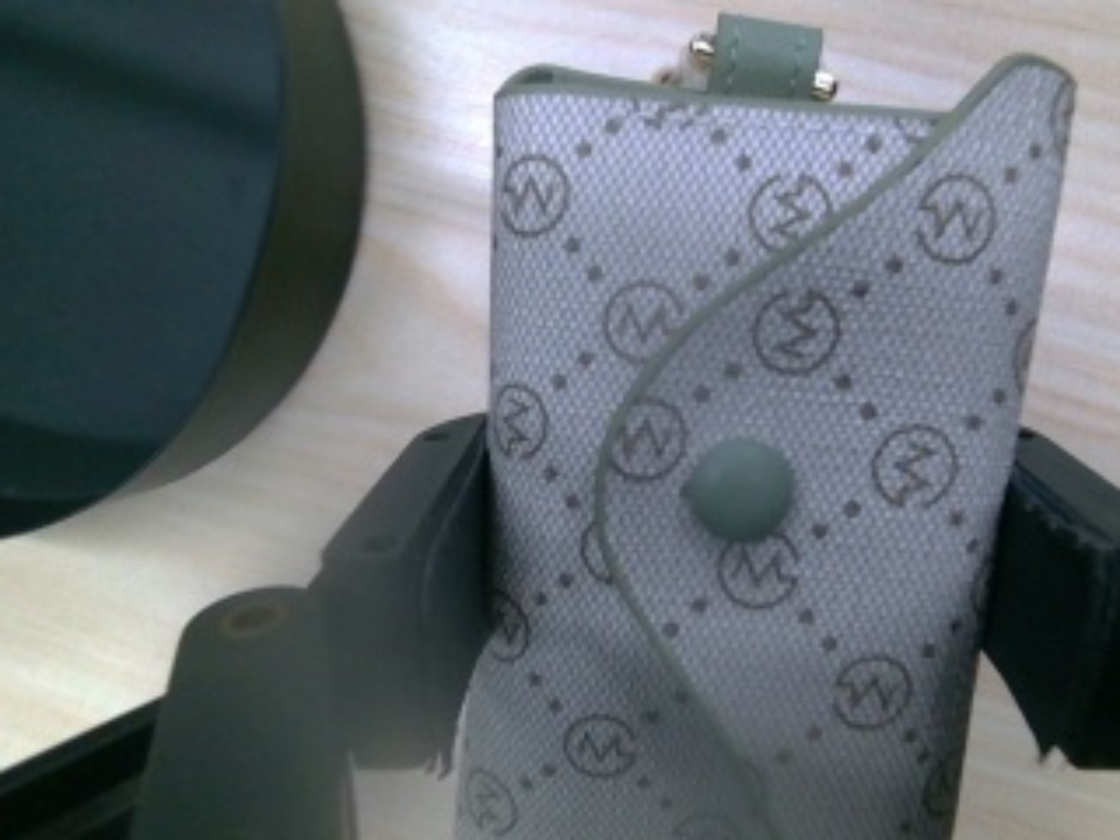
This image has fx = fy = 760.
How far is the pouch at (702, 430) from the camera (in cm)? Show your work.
Real size: about 5.4 cm
Endpoints: (491, 419), (1011, 448)
Size in pixels = sqrt((1011 - 491)^2 + (448 - 419)^2) = 521 px
Distance from the camera = focal length * real size / size in pixels = 760 * 5.4 / 521 = 7.9 cm
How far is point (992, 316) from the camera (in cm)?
7.2
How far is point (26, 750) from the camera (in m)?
0.174
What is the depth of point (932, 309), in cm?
7.2
